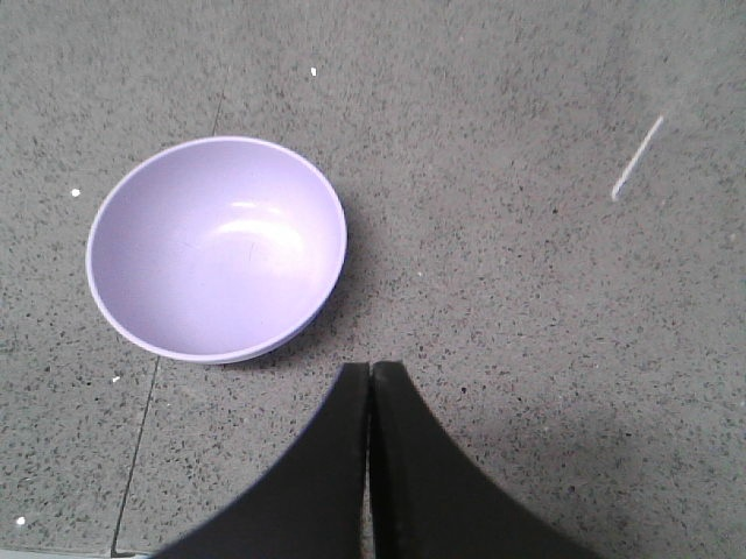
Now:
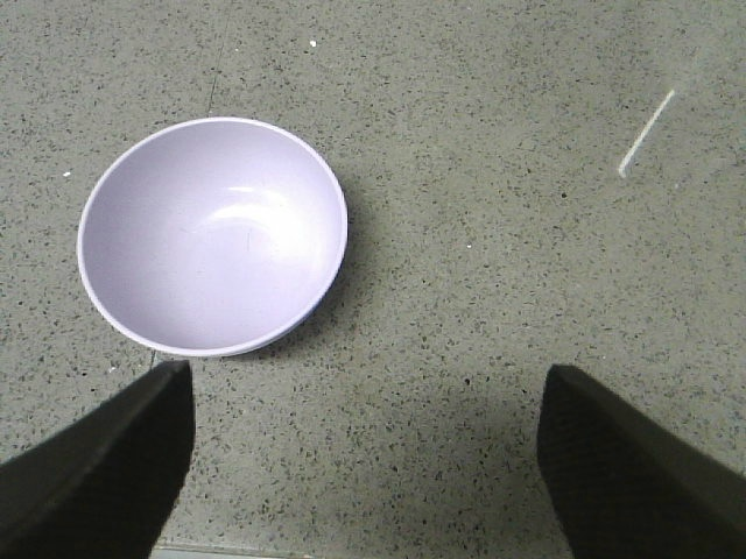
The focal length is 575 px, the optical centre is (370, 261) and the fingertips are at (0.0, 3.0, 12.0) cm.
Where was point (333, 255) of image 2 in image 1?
[333, 268]
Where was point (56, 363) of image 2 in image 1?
[61, 373]
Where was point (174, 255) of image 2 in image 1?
[179, 268]
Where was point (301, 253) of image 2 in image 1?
[302, 265]
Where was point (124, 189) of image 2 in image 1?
[131, 205]
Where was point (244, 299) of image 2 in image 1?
[246, 310]
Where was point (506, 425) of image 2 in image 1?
[502, 432]
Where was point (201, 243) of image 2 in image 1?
[205, 256]
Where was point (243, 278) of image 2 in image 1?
[245, 290]
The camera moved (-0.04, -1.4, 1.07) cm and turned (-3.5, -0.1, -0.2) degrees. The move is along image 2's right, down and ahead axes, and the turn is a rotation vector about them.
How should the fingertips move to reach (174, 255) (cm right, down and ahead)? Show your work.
In image 1: (179, 268)
Lens distortion: small
With the camera's turn undone = (179, 268) rotated by (3.5, 0.1, 0.2) degrees = (180, 232)
Disparity in y = 232 - 255 = -23 px
Pixels from centre = 232 - 261 = -29 px
Depth = (focal length * move down - pixels from centre * move ahead) / disparity = (575 * (-1.4) - (-29) * 1.07) / (-23) = (-805 - (-31.03)) / (-23) = -773.97 / (-23) = 33.7 cm
Right of the camera = (x - centre x) * depth / focal length = (174 - 370) * 33.7 / 575 = -11.5 cm
Down from the camera = (y - centre y) * depth / focal length = (255 - 261) * 33.7 / 575 = -0.4 cm
Offset = (right, down, depth) - fingertips = (-11.5, -0.4, 33.7) - (0.0, 3.0, 12.0) = (-11.5, -3.4, 21.7) cm
Would closing now pinch that exact spot? no
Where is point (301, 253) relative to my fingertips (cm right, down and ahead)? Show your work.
In image 1: (302, 265)
Lens distortion: small
With the camera's turn undone = (302, 265) rotated by (3.5, 0.1, 0.2) degrees = (303, 230)
Disparity in y = 230 - 253 = -23 px
Pixels from centre = 230 - 261 = -31 px
Depth = (focal length * move down - pixels from centre * move ahead) / disparity = (575 * (-1.4) - (-31) * 1.07) / (-23) = (-805 - (-33.17)) / (-23) = -771.83 / (-23) = 33.6 cm
Right of the camera = (x - centre x) * depth / focal length = (301 - 370) * 33.6 / 575 = -4.0 cm
Down from the camera = (y - centre y) * depth / focal length = (253 - 261) * 33.6 / 575 = -0.5 cm
Offset = (right, down, depth) - fingertips = (-4.0, -0.5, 33.6) - (0.0, 3.0, 12.0) = (-4.0, -3.5, 21.6) cm
Would closing now pinch that exact spot? no
